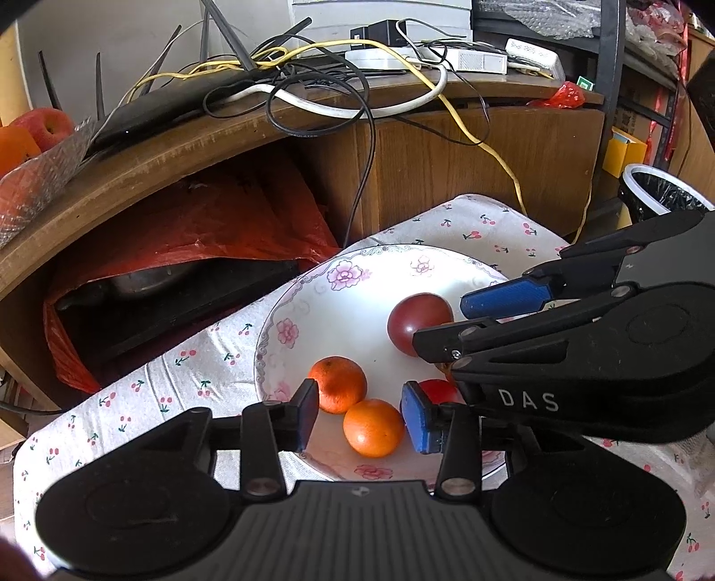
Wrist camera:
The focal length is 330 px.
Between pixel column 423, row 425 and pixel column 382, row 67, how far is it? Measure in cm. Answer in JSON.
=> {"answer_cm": 41.6}
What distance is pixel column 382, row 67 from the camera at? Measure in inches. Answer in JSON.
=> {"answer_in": 13.3}
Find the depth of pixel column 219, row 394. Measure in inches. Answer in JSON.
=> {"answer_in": 8.0}
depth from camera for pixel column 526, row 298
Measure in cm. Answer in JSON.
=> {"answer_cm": 14.4}
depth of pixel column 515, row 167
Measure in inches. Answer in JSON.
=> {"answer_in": 13.6}
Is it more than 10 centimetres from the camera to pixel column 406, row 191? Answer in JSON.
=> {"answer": true}
